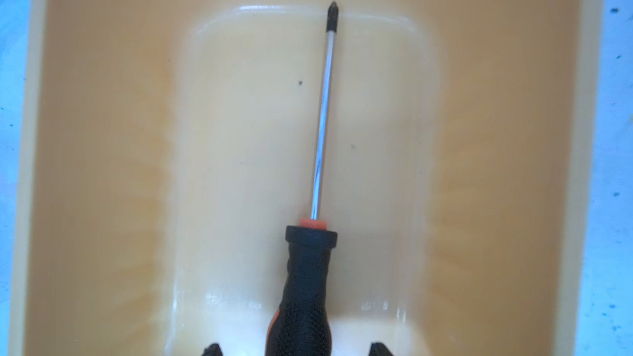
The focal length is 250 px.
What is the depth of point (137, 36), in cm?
11.0
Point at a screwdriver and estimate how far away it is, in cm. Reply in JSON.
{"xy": [320, 131], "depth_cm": 13.3}
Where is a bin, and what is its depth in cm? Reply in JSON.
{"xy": [71, 170], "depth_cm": 9.1}
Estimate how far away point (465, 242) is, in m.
0.105
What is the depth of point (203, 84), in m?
0.136
